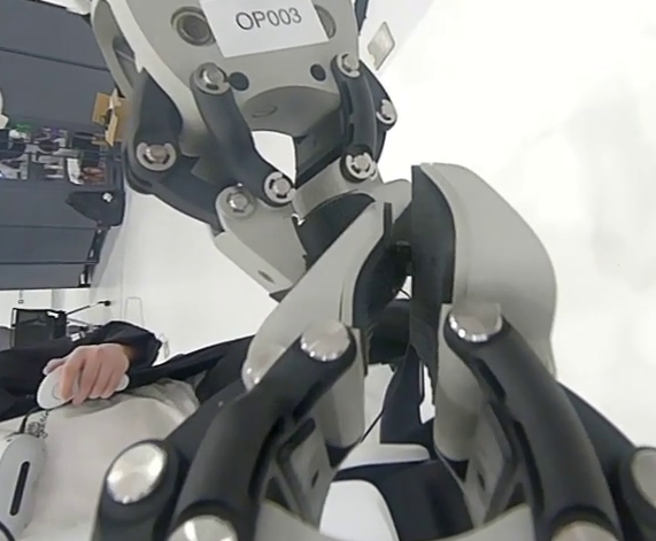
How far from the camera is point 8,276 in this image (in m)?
5.394

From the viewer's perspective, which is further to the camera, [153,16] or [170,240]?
[170,240]

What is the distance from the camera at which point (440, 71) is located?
0.438 m

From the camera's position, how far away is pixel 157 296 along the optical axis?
3922mm

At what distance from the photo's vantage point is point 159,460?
0.260 feet

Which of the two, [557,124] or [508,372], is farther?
[557,124]

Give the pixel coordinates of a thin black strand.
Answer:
(372, 425)

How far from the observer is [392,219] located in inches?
4.62

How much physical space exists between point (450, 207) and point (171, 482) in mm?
67

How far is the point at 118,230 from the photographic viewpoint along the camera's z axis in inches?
201.48

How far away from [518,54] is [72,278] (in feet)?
19.202

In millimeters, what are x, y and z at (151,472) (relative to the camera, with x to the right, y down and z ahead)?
(-23, 26, 78)

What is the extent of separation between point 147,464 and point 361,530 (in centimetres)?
41.0

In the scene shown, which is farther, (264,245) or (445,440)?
(264,245)

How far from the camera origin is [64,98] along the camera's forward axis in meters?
4.535

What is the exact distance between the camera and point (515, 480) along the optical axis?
0.238ft

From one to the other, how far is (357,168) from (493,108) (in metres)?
0.290

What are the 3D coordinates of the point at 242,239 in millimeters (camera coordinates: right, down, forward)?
(-22, -10, 144)
